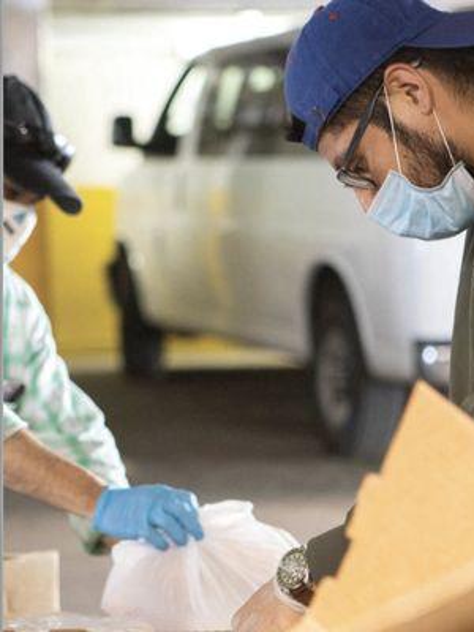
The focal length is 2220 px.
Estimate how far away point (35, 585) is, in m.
3.914
